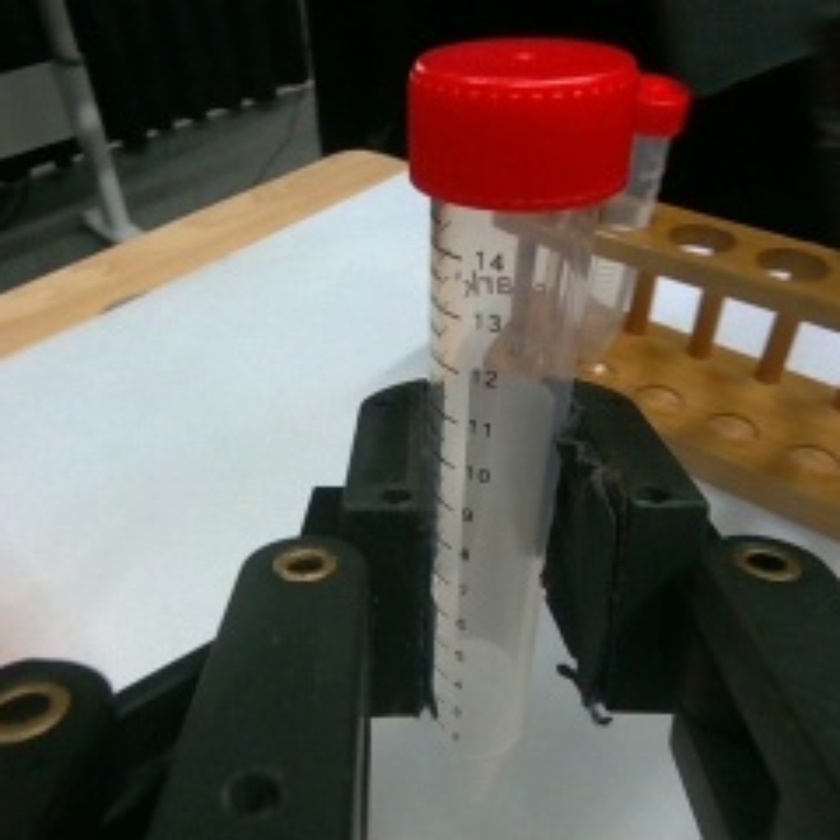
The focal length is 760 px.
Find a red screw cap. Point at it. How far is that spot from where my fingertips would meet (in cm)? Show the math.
Where the fingertips would meet: at (484, 471), depth ≈ 11.4 cm
Red screw cap: at (519, 99), depth ≈ 5.5 cm
Forward = object depth - fingertip depth = 5.5 - 11.4 = -5.9 cm
Right of the fingertips ≈ -0.2 cm
Down from the fingertips ≈ -3.1 cm
Straight-line distance = sqrt(forward^2 + right^2 + down^2) = sqrt((-5.9)^2 + (-0.2)^2 + (-3.1)^2) = 6.7 cm
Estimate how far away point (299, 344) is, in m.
0.361
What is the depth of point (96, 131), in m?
1.579
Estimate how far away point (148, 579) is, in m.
0.258
